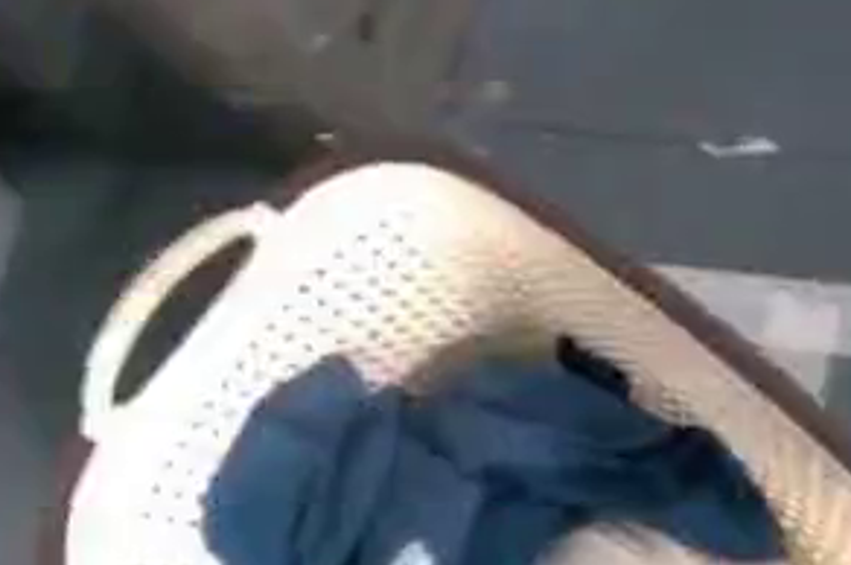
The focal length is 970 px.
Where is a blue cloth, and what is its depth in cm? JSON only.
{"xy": [391, 502], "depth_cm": 47.0}
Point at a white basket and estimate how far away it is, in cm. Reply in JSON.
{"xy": [406, 272], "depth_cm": 46.6}
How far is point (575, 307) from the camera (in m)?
0.430
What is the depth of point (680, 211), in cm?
52.5
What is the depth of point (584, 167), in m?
0.557
